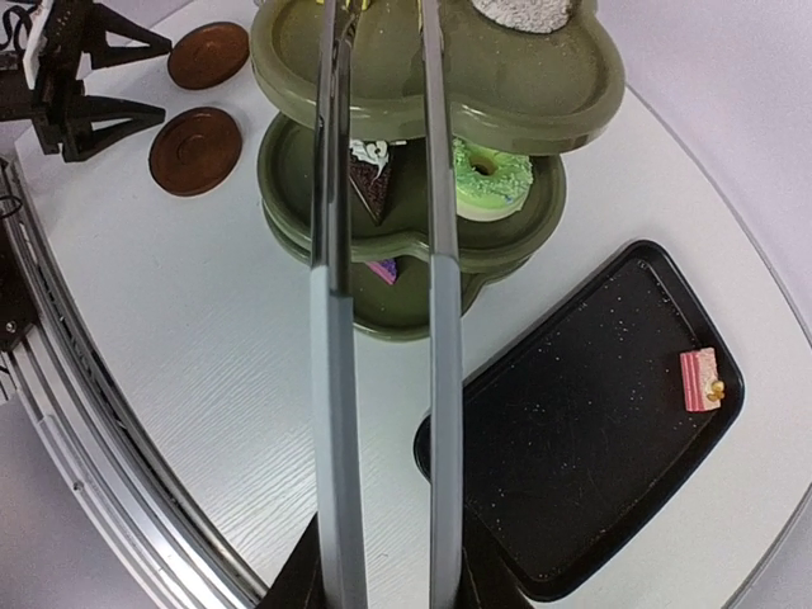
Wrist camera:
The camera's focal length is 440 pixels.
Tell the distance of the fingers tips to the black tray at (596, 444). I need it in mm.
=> Close to 375 mm.
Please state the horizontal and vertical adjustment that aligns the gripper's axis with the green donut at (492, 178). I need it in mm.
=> The gripper should go 63 mm to the right and 43 mm up.
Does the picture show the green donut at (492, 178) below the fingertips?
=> No.
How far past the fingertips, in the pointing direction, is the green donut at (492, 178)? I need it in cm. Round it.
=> It's 21 cm.
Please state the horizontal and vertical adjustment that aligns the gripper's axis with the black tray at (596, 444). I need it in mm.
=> The in-plane displacement from the gripper axis to the black tray at (596, 444) amounts to 206 mm to the right and 214 mm down.
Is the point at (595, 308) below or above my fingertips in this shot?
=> The point at (595, 308) appears above the fingertips in the shot.
